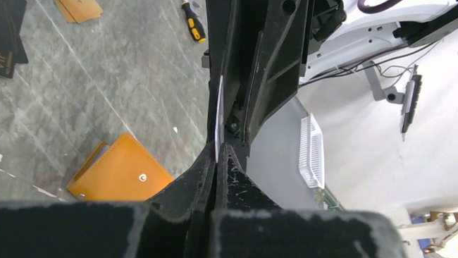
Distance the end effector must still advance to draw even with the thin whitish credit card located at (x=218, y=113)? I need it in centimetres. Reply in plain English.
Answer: Along where the gripper points, the separation between its tips and the thin whitish credit card located at (x=218, y=113) is 2.0 cm.
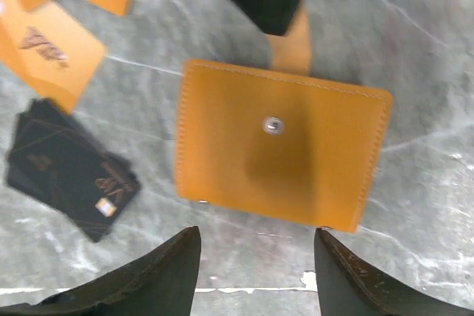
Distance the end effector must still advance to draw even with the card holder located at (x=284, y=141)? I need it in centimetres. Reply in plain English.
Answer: Along where the gripper points, the separation between its tips and the card holder located at (x=284, y=141) is 4.9 cm.
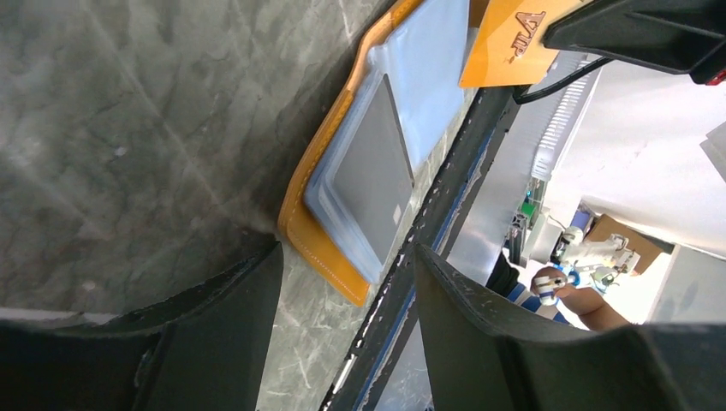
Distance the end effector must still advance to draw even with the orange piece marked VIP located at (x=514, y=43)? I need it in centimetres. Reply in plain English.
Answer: Along where the gripper points, the separation between its tips and the orange piece marked VIP located at (x=514, y=43) is 11.7 cm.
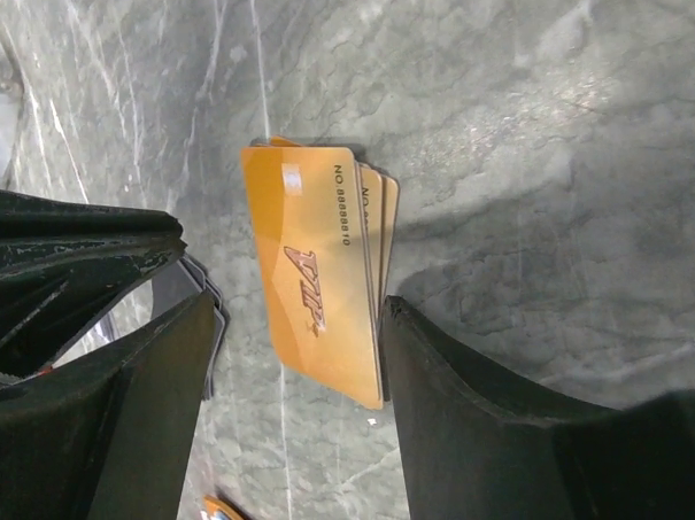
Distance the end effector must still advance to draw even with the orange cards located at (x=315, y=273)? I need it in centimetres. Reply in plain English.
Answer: Along where the gripper points, the separation between its tips and the orange cards located at (x=315, y=273) is 1.9 cm.
